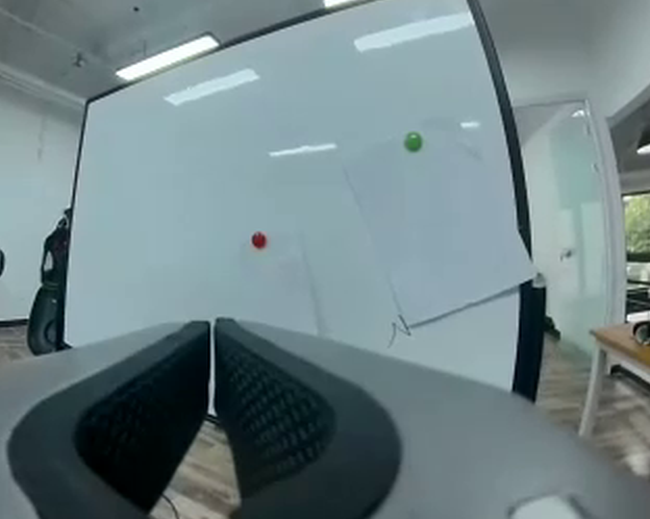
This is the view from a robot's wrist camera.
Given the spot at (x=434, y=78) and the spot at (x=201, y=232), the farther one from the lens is the spot at (x=201, y=232).
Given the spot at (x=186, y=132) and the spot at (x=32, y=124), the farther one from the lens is the spot at (x=32, y=124).
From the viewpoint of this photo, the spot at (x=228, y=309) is 64.5 centimetres away.
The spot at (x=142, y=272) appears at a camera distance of 71.5 centimetres.
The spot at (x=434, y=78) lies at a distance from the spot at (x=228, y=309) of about 58.7 centimetres.
